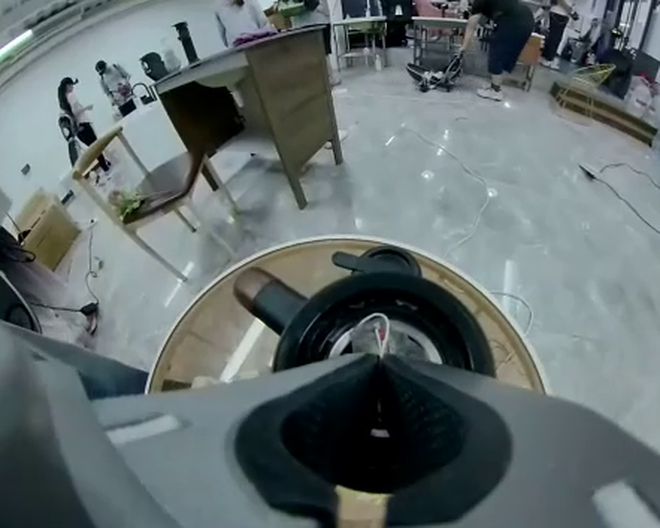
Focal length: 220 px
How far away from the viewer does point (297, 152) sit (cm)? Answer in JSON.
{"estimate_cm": 96.2}
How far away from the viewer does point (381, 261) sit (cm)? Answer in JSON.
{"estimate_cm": 28.1}
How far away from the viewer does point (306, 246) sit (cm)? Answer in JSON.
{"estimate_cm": 40.1}
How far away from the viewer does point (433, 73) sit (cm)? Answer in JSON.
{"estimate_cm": 184.7}
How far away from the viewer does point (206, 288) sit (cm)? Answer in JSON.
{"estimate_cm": 40.7}
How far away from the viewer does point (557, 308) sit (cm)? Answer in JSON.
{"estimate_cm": 58.5}
